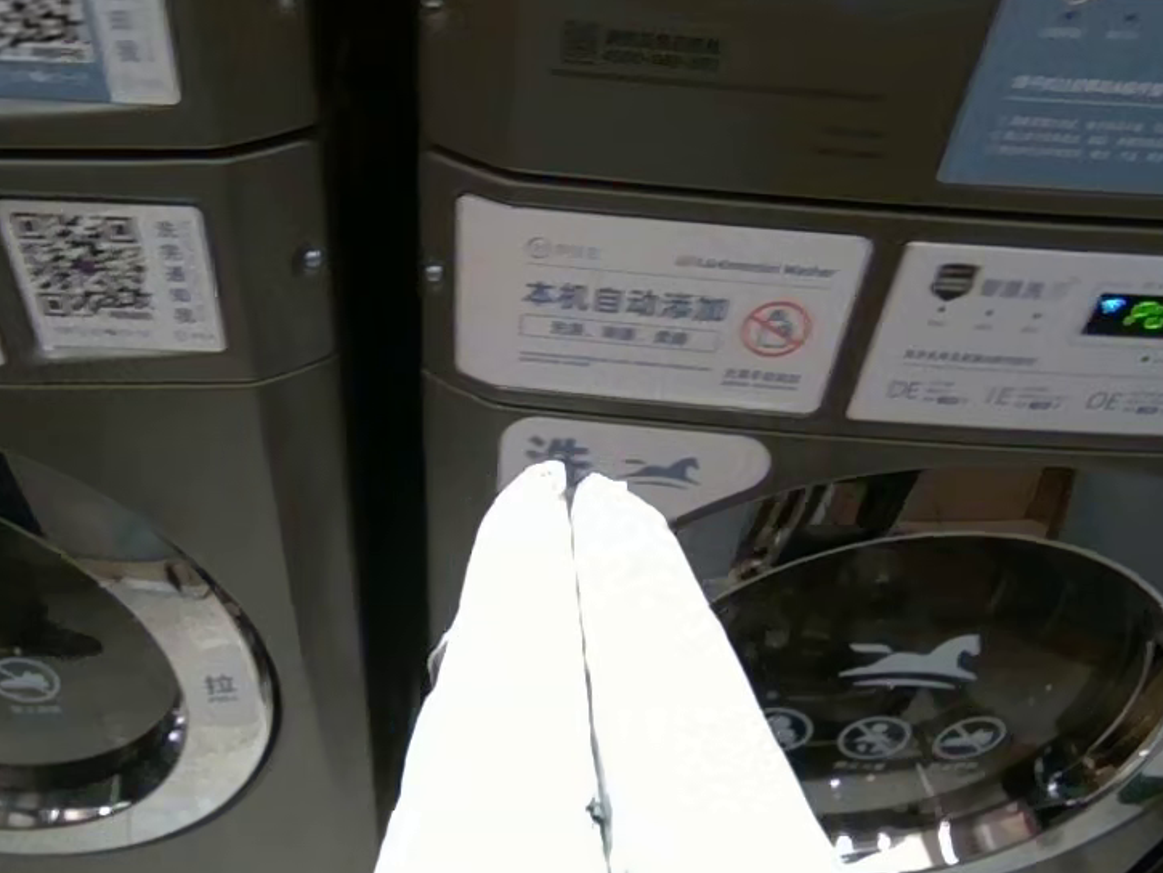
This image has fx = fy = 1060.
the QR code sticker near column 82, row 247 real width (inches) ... 2.5
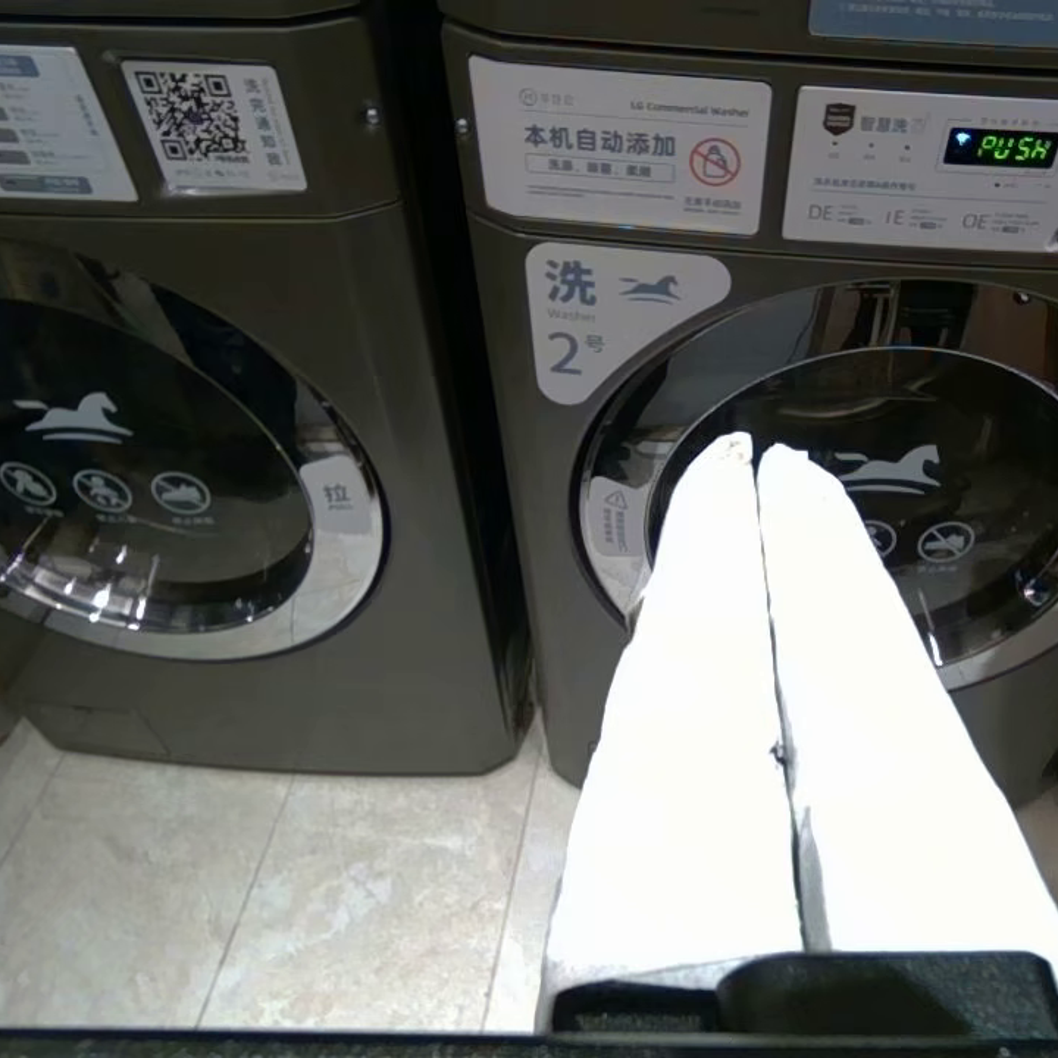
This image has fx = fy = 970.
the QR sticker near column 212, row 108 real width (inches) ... 3.8
